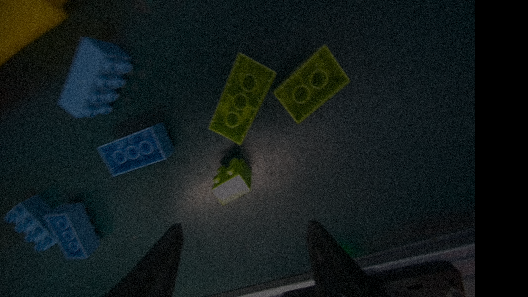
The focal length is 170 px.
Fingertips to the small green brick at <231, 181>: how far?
5.9 centimetres
